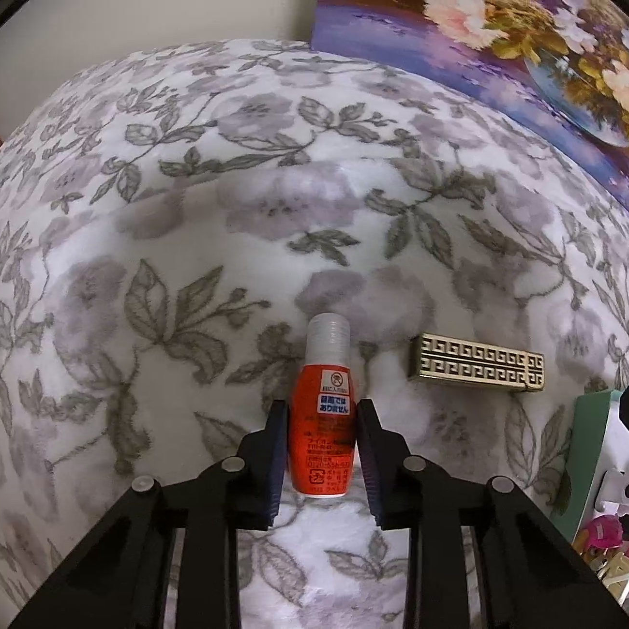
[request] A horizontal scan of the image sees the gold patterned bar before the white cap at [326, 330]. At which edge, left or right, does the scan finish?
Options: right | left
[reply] left
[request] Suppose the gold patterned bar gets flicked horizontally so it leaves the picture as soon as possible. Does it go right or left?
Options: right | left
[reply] right
